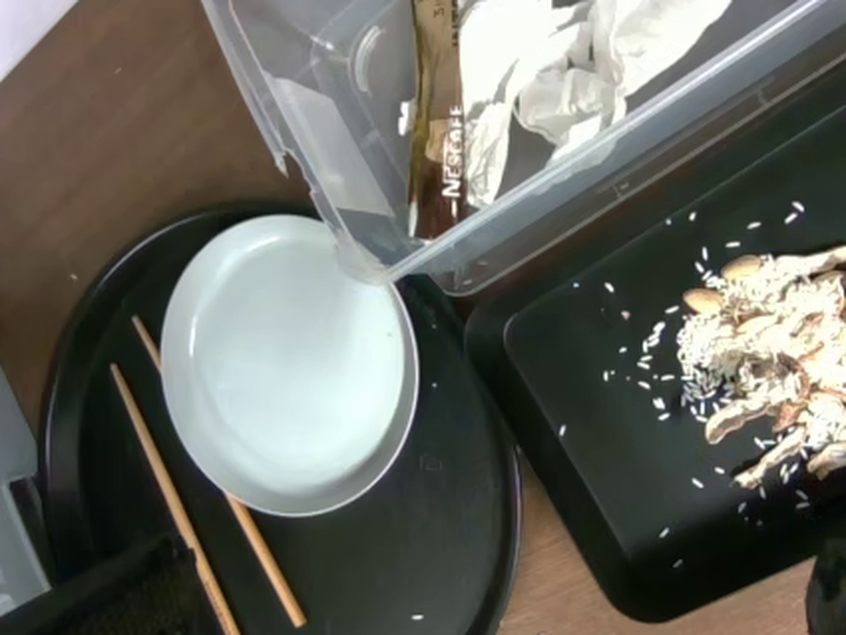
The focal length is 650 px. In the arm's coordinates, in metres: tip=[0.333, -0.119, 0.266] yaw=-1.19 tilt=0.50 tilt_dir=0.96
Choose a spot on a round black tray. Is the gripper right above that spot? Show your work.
Round black tray: pixel (399, 564)
Where the gripper would land: (641, 390)
Gap right in the image ≈ -0.145 m
Gap up in the image ≈ -0.113 m
Image right, in the arm's axes = (cos(yaw), sin(yaw)) = (cos(-1.19), sin(-1.19)) = (0.372, -0.928)
Image up, in the arm's axes = (-sin(yaw), cos(yaw)) = (0.928, 0.372)
Move = gap right * image right + gap up * image up = -0.145 * (0.372, -0.928) + (-0.113) * (0.928, 0.372) = (-0.159, 0.093) m
Goal = tip + move = (0.333, -0.119) + (-0.159, 0.093) = (0.174, -0.026) m
Length of the move = sqrt((-0.159)^2 + 0.093^2) = 0.184 m
Lined up (within 0.02 m)? 0.184 >= 0.02, so no
